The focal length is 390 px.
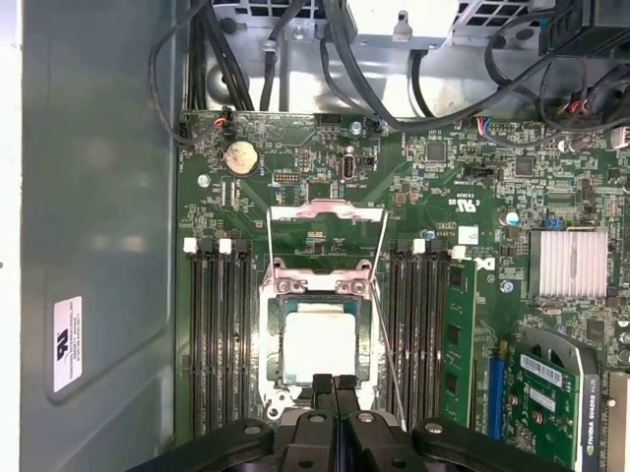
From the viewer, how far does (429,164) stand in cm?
24.9

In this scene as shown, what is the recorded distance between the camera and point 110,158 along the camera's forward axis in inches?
6.31

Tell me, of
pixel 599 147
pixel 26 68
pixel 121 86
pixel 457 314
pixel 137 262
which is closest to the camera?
pixel 26 68

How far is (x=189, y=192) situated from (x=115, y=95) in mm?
89

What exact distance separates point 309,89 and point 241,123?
5.2cm

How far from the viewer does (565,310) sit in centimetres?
25.4

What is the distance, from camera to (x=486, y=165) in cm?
25.0

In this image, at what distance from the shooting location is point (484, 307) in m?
0.252

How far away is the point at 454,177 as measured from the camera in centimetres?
25.0

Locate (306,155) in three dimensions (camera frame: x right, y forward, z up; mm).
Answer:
(-4, 246, 53)

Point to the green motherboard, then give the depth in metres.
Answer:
[315, 177], 0.247 metres

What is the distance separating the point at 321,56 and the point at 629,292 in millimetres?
252

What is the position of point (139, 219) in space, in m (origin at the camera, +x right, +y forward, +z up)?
(-0.086, 0.193, 0.010)

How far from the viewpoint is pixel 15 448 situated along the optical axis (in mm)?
97

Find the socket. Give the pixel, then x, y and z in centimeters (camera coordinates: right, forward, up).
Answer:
(277,345), at (-2.2, 24.6, -6.6)

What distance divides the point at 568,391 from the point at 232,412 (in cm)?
18.8

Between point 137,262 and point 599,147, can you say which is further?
point 599,147

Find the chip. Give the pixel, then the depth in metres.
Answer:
(316,339), 0.240 metres

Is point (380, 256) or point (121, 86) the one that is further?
point (380, 256)

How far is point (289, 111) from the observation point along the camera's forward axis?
0.850ft

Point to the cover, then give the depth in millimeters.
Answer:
(324, 209), 242 millimeters
